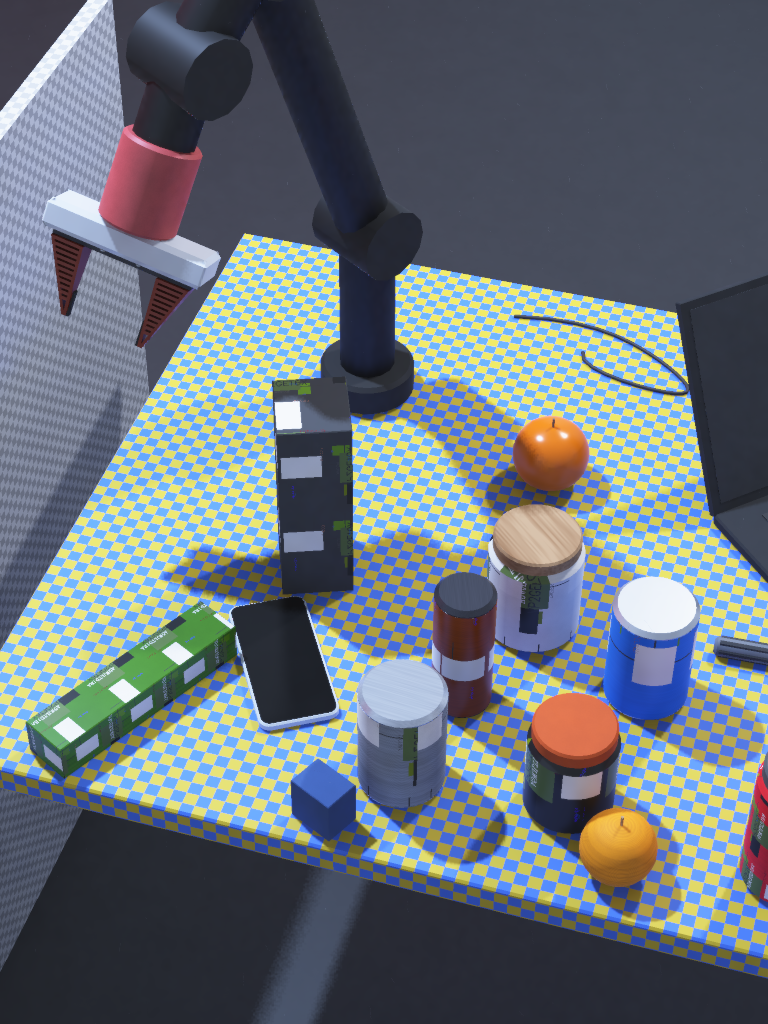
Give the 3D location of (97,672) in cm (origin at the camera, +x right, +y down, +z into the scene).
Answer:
(-24.7, 13.8, 179.1)

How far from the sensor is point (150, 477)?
6.648ft

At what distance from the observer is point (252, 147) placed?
3697mm

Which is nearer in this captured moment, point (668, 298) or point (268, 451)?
point (268, 451)

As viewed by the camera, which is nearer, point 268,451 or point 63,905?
point 268,451

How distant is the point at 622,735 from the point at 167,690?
0.395m

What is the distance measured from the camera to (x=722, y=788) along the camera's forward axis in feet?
5.746

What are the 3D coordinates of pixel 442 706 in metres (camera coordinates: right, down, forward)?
(0.047, 0.157, 1.674)

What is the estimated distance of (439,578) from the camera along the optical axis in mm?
1929

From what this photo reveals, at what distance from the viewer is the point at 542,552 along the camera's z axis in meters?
1.796

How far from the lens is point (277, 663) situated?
184.0 centimetres

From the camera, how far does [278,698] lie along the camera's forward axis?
5.938 feet

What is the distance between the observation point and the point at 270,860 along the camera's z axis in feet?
8.424

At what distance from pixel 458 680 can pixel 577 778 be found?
0.158 m

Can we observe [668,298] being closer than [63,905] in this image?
No

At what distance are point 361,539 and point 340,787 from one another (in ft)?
1.107

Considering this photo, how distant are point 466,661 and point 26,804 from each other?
33.59 inches

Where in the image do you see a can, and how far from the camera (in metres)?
(651, 647), 1.737 metres
